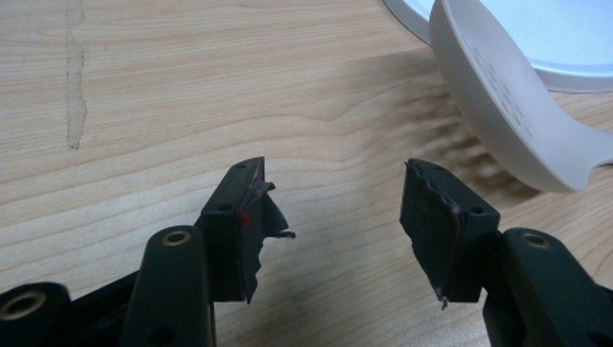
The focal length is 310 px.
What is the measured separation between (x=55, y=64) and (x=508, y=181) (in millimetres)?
246

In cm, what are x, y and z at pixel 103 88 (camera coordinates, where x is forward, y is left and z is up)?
(16.5, 10.8, 4.5)

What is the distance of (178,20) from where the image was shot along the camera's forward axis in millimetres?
198

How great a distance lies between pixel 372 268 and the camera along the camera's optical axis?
0.125 m

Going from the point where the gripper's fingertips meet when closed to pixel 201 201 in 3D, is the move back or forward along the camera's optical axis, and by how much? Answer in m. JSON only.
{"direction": "forward", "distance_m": 0.024}

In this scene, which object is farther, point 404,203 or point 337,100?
point 337,100

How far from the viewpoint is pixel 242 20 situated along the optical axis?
0.202 metres

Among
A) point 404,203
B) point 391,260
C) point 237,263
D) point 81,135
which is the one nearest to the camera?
point 237,263

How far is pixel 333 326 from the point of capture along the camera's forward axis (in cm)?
11.3

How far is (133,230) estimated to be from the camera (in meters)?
0.127

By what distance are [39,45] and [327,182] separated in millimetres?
184

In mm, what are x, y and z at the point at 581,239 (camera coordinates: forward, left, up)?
(137, -121, -29)

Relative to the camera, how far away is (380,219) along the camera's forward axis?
136 millimetres

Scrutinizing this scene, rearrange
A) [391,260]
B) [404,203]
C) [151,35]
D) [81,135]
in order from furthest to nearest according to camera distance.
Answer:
[151,35] → [81,135] → [391,260] → [404,203]

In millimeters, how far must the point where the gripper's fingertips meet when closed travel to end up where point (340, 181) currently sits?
34

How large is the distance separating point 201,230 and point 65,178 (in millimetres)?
104

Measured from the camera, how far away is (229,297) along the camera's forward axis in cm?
7.7

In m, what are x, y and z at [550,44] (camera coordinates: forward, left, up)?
(0.193, -0.151, 0.080)

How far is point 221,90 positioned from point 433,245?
0.440 ft

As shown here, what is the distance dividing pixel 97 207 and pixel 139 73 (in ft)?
0.268

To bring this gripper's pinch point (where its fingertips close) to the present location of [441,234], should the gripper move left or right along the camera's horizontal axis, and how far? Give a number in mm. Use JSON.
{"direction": "right", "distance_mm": 24}

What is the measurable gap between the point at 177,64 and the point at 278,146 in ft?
0.268

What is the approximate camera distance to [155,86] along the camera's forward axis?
0.553ft

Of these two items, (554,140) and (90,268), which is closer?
(90,268)

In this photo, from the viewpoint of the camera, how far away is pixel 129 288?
0.218 feet

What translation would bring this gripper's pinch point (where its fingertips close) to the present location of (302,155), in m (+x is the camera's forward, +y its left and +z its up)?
(0.039, 0.012, 0.011)

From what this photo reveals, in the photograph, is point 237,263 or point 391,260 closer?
point 237,263
